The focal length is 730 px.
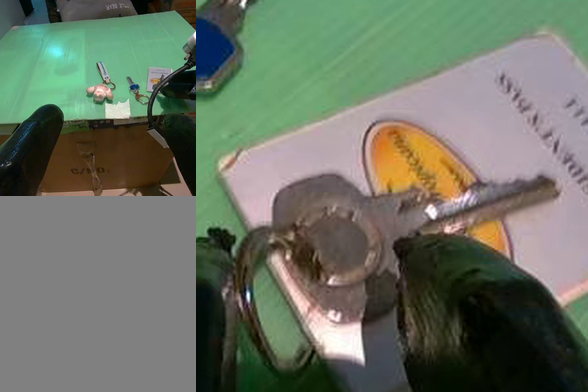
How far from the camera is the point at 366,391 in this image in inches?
4.58

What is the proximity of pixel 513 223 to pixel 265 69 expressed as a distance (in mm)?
56

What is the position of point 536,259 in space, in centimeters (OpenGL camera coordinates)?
(2.5, -1.1, -13.7)

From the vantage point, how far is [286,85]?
5.61 inches

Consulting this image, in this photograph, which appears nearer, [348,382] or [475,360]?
[475,360]

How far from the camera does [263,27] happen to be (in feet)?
0.48

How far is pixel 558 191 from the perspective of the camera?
14.6 cm

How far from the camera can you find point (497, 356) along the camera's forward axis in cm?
7.5

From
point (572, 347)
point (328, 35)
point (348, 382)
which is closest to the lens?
point (572, 347)

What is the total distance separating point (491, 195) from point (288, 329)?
0.05 m

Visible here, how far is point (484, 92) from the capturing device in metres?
0.15

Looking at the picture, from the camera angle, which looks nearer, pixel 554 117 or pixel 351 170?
pixel 351 170

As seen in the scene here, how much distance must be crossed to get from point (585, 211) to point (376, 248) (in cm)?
4.3

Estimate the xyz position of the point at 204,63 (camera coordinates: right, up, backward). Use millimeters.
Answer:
(-37, 26, -137)

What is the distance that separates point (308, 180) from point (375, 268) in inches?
0.79

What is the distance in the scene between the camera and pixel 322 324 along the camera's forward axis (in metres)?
0.12

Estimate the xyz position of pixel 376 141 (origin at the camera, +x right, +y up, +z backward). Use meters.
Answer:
(-0.003, 0.010, -0.140)

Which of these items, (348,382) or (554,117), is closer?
(348,382)

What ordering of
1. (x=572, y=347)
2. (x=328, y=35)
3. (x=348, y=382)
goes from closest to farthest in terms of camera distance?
1. (x=572, y=347)
2. (x=348, y=382)
3. (x=328, y=35)

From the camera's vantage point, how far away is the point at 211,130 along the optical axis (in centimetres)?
13.3

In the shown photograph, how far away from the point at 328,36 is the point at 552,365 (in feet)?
0.32

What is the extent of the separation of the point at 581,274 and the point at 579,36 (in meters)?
0.06

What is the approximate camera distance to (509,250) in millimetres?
136
